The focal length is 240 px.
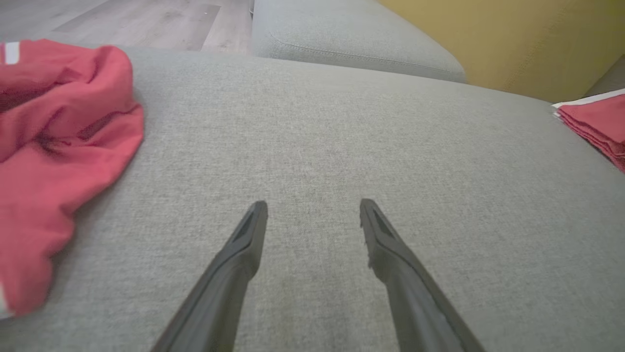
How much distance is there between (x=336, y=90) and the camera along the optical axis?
26.4 centimetres

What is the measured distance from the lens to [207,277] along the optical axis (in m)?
0.068

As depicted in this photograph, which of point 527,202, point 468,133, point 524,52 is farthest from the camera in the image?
point 524,52

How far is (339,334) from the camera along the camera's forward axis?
10.8 centimetres

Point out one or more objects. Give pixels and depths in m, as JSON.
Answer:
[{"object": "grey back cushion", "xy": [352, 44], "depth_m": 0.544}]

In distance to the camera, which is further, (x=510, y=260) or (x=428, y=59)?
(x=428, y=59)

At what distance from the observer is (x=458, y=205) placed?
17.1 cm

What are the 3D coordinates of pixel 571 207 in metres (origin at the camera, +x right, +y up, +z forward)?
(0.229, -0.018, 0.199)

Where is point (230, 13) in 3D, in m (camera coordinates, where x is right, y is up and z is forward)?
(-0.608, 1.288, 1.747)

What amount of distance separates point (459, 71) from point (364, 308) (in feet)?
2.401

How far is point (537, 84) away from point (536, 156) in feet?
1.693

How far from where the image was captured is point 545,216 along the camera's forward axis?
0.183 m

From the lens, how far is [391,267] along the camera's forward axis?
2.92 inches

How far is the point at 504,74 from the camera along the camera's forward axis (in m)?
0.588

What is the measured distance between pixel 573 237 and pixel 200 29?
5.886 ft

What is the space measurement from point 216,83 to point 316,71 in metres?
0.130

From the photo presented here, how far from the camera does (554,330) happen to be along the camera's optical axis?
12.8cm

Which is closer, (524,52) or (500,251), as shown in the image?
(500,251)
